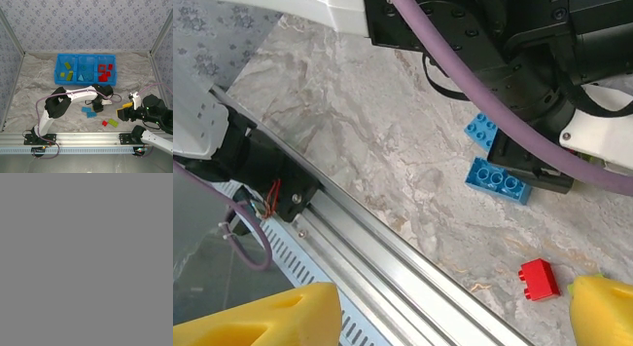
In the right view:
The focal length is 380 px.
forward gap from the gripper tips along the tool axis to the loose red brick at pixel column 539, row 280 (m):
0.177
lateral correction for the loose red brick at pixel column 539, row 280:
right
